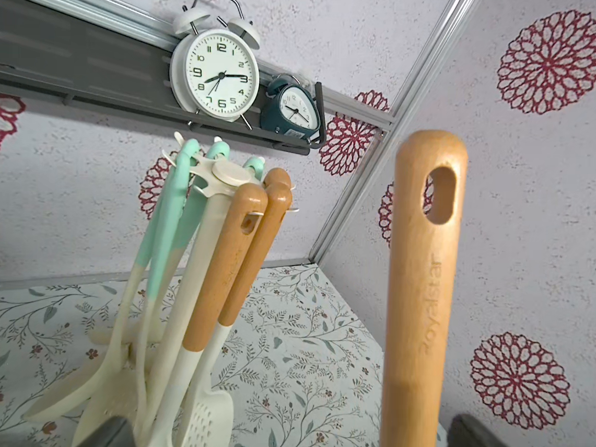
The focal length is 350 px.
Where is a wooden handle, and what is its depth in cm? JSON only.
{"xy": [249, 202], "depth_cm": 21.4}
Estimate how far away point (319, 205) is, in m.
0.917
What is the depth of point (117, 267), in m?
0.672
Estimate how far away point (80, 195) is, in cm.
55.3
